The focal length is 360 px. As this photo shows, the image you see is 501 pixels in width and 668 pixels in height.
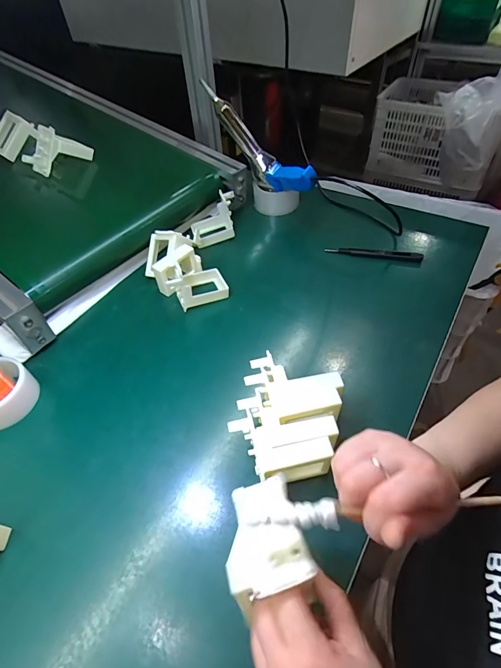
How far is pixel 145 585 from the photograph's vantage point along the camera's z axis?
33.9 centimetres

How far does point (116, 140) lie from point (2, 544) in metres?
1.237

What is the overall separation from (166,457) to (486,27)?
77.50 inches

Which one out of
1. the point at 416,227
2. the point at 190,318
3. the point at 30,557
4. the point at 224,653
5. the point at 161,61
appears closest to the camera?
the point at 224,653

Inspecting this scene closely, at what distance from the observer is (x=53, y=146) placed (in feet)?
2.034

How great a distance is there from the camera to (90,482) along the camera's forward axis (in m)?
0.408

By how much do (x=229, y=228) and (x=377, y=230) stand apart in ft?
0.890

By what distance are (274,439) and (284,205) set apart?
500mm

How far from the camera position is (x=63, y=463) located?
0.426 m

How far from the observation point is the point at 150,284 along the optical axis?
60.3 cm

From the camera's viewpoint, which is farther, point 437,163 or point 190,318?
point 437,163

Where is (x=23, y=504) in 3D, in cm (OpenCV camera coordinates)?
(-24.6, 18.5, 39.1)

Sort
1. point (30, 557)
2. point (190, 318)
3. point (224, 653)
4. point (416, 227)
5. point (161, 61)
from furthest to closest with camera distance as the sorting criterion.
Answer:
1. point (161, 61)
2. point (416, 227)
3. point (190, 318)
4. point (30, 557)
5. point (224, 653)

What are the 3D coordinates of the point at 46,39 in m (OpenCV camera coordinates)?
(-0.788, -1.138, 1.394)

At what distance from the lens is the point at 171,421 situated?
45.8 centimetres

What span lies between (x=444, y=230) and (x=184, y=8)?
57.7cm

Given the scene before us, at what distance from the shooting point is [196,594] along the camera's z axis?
1.125 feet

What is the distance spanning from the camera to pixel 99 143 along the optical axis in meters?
1.240

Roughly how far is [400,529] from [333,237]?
52.4 centimetres

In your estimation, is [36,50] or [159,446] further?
[36,50]

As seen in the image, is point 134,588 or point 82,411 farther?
point 82,411

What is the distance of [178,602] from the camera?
0.337m

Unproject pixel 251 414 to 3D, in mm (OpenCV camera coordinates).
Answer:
(1, 86, 384)
